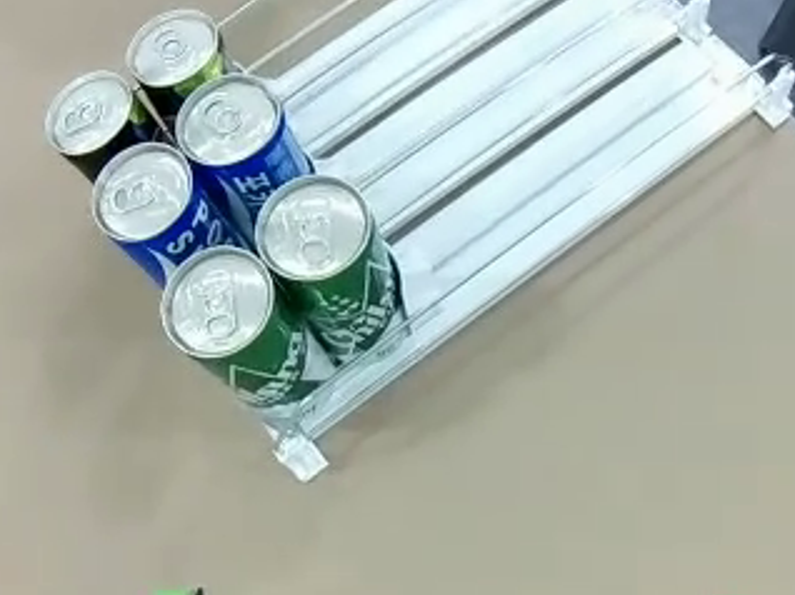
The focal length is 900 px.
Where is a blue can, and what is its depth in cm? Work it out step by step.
Location: (233, 133)
Edges: (203, 174), (280, 107)
Size in pixels = sqrt((280 - 203)**2 + (174 - 107)**2) = 102 px
Physical size ~ 4.8 cm
Distance from the camera = focal length * physical size / size in pixels = 900 * 4.8 / 102 = 42.4 cm
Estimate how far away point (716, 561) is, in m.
0.46
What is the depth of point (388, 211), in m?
0.53
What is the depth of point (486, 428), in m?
0.50
